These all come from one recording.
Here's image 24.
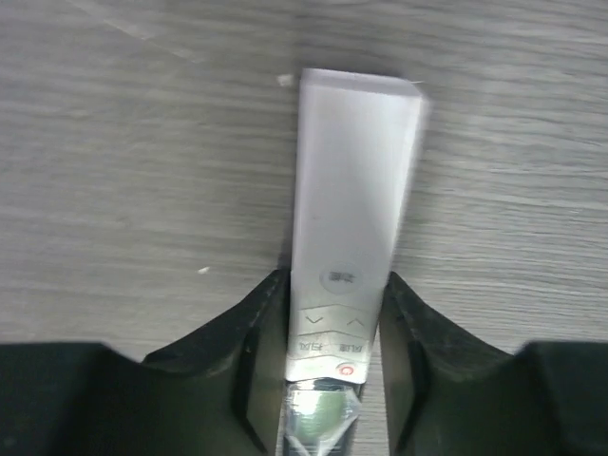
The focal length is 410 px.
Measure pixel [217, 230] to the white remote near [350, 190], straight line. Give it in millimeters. approximately 52 millimetres
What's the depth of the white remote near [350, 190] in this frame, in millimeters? approximately 113 millimetres
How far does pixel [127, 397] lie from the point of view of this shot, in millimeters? approximately 34 millimetres
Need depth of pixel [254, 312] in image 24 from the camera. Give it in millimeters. approximately 103 millimetres
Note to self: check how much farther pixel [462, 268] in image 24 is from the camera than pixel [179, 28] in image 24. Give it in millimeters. approximately 37 millimetres
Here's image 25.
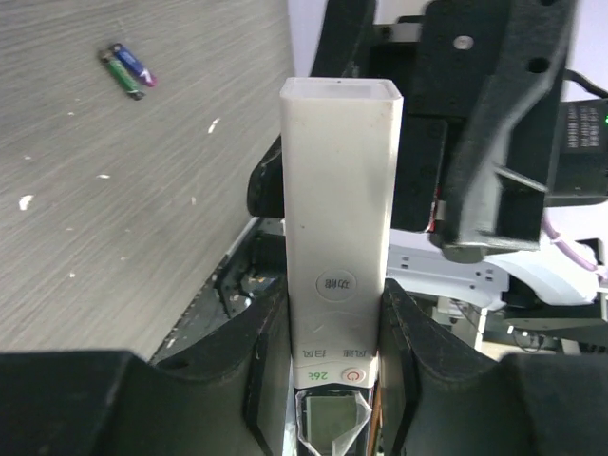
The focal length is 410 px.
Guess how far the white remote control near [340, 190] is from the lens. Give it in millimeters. approximately 106 millimetres
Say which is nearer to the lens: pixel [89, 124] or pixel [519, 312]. pixel [89, 124]
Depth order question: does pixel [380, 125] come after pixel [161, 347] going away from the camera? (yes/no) no
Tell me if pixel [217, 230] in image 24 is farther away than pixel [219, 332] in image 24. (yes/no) yes
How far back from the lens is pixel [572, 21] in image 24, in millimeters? approximately 106 millimetres
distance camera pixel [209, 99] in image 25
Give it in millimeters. approximately 454 millimetres
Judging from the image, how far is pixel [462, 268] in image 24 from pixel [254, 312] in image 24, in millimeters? approximately 84 millimetres
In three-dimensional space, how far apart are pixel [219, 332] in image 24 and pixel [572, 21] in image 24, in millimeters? approximately 122 millimetres
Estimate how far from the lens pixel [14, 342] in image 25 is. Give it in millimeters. approximately 271 millimetres
